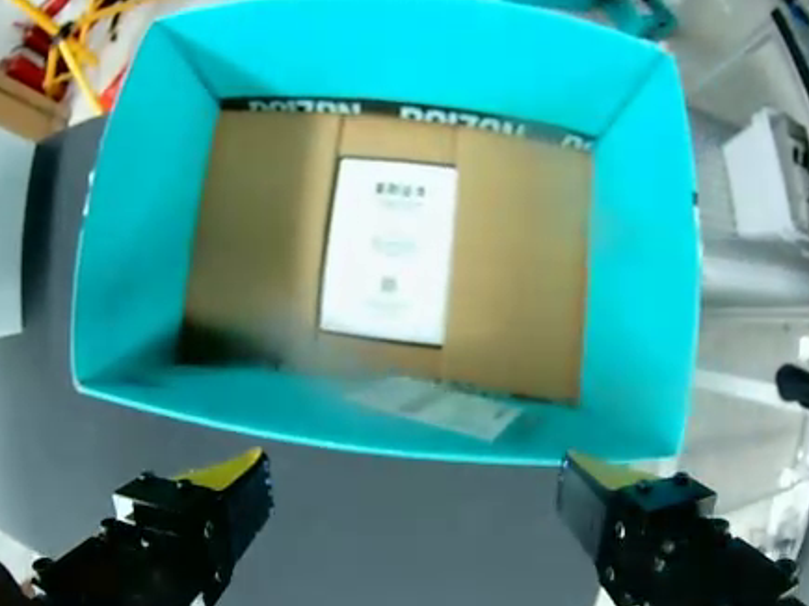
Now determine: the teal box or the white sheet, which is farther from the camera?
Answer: the white sheet
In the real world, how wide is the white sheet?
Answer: 111mm
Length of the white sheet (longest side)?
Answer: 163mm
